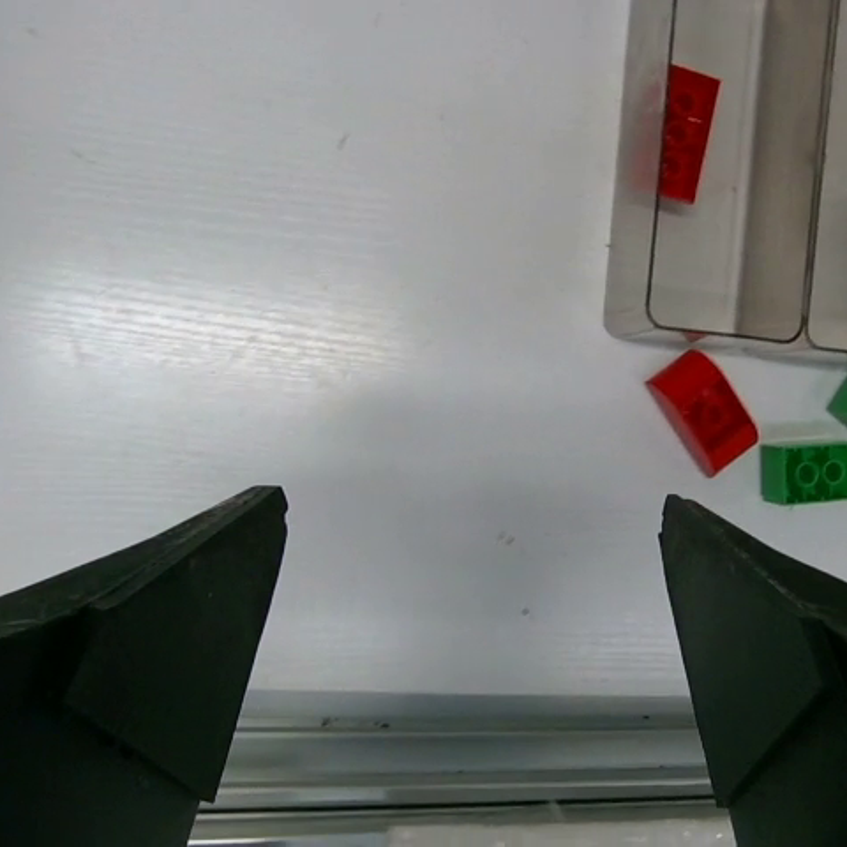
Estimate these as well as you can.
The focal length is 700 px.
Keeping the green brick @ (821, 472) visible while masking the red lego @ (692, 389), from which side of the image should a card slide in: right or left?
left
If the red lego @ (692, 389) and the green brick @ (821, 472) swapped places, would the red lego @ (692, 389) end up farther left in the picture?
no
